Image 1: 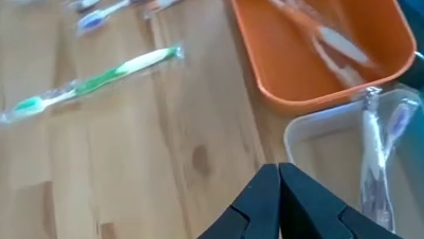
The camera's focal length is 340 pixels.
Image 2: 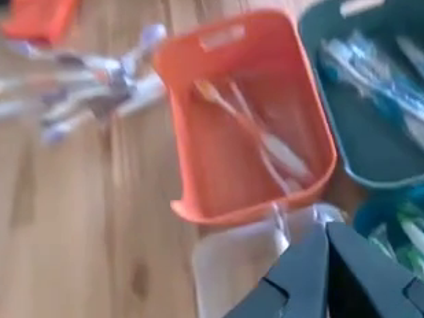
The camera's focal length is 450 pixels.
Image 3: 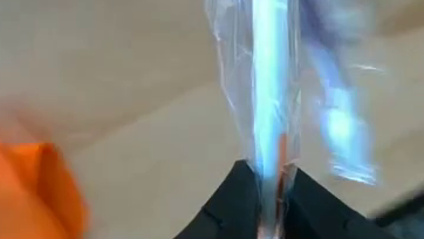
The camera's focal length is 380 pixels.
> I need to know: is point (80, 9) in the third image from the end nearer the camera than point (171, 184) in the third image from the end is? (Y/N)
N
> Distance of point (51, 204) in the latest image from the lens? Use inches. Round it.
7in
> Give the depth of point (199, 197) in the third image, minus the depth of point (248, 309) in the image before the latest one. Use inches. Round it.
5in
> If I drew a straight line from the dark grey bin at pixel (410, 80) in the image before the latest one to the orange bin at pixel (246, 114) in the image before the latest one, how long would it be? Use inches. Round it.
7in
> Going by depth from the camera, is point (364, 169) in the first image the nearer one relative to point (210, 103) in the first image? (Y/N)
Y
